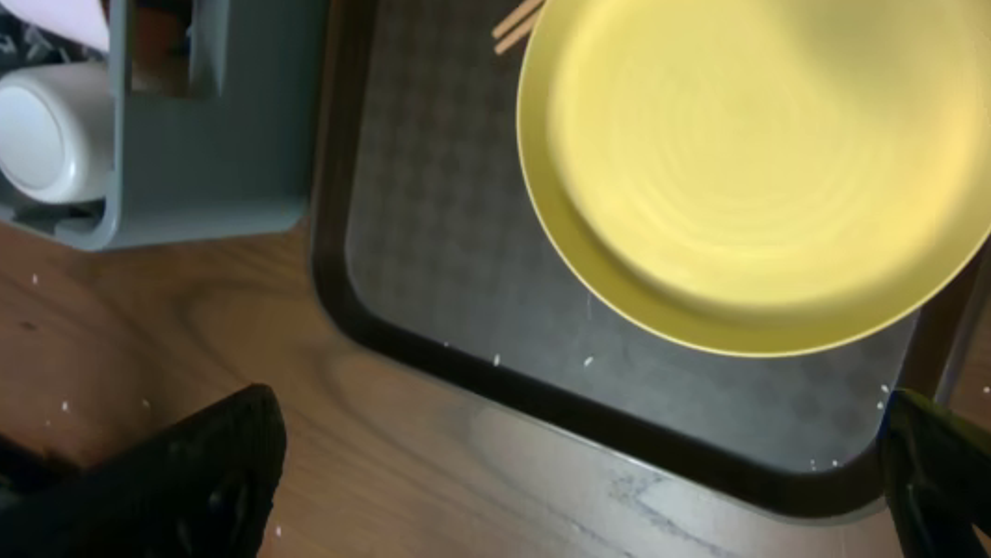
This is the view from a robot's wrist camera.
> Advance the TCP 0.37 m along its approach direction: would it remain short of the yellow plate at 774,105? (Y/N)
N.
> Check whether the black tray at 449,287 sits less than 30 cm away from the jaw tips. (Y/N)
Y.
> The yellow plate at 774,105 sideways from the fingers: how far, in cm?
Right: 7.9 cm.
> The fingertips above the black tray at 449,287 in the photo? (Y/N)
N.
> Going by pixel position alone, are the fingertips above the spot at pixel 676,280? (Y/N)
N.
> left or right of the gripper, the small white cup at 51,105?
Left.
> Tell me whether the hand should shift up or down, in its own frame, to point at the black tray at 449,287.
Down.
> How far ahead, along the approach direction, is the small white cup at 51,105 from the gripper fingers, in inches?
~6.5 in.
